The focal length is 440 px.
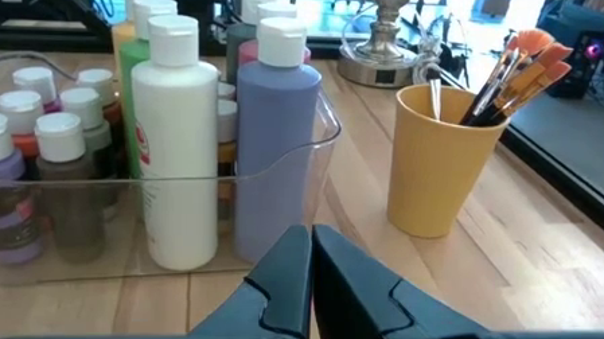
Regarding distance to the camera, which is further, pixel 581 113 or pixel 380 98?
pixel 581 113

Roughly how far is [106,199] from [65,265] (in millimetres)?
64

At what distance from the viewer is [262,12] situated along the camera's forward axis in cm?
26.9

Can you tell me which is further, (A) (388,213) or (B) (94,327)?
(A) (388,213)

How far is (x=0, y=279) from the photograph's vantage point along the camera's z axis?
27.0 centimetres

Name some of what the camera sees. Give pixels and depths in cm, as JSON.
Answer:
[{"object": "tall white bottle", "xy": [175, 143], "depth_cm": 24.2}, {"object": "lavender bottle", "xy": [279, 136], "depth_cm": 25.3}]

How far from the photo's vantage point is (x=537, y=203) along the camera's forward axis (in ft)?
1.386

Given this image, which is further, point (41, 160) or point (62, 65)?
point (62, 65)

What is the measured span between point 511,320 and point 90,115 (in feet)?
1.035

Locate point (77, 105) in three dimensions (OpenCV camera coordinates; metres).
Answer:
(-0.150, -0.043, 0.281)

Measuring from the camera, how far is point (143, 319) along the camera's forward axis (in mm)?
264

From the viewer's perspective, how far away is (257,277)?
75 millimetres

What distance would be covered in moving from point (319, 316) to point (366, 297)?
30 millimetres

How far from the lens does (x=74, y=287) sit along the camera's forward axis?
278 mm

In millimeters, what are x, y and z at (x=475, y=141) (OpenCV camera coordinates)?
(116, -19, 299)

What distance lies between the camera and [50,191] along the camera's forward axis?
0.234 meters

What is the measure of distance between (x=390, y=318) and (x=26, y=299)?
11.17 inches

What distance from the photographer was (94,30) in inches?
26.59
